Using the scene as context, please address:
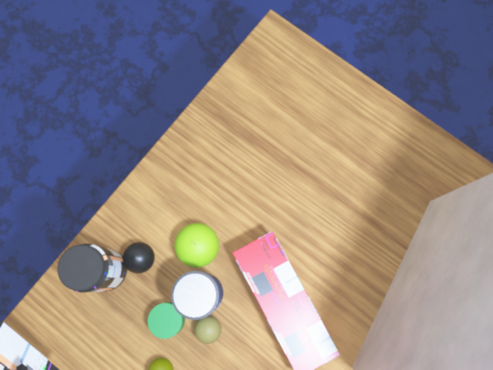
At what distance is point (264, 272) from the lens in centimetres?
68.9

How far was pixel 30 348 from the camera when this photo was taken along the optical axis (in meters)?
0.558

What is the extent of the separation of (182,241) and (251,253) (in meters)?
0.109

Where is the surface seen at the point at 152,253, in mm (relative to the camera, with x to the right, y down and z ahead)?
(-150, 110, 734)

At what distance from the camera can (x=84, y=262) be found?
25.18 inches

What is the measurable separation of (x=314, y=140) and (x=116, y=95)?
0.956 m

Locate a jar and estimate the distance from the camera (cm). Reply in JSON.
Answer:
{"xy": [91, 268], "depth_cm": 63.8}

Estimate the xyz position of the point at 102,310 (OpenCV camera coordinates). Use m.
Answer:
(-0.234, 0.204, 0.750)

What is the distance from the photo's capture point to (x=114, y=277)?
0.693 metres

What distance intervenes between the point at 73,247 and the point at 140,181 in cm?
18.7

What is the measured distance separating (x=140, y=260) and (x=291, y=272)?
0.234 meters

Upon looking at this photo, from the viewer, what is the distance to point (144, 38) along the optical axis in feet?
5.235

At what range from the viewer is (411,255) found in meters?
0.727

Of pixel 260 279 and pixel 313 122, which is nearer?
pixel 260 279

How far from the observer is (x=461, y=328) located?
1.487 ft

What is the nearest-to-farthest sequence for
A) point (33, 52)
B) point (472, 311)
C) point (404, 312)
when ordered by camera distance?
point (472, 311)
point (404, 312)
point (33, 52)

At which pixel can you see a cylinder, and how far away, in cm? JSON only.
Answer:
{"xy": [165, 321], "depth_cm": 71.2}

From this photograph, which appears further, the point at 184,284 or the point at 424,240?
the point at 424,240

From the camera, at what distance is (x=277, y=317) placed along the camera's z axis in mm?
676
